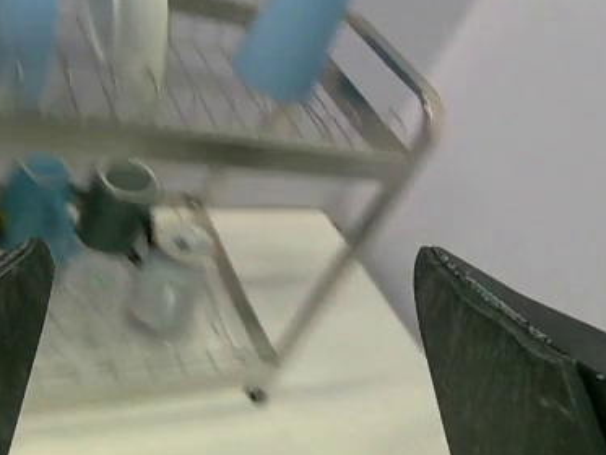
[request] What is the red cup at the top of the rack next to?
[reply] No cup there is red; they're blue and whitish.
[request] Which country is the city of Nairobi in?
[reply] Nairobi is in Kenya.
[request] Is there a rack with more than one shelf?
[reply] Yes, it has two shelves.
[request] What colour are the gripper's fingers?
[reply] The gripper's fingers are black or dark grey.
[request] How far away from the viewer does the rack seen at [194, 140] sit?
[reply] 427mm
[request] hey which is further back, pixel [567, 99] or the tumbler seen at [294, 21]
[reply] pixel [567, 99]
